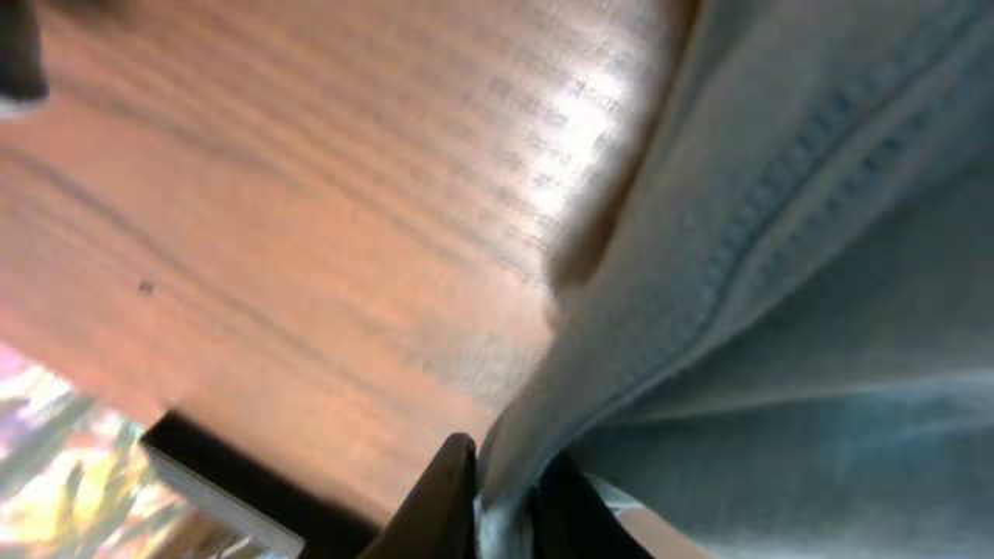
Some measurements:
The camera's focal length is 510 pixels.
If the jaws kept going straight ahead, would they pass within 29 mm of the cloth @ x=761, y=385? no
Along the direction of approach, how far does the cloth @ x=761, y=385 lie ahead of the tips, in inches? Looking down the gripper's axis, the fingertips are behind the cloth @ x=761, y=385 by 0.4 in.
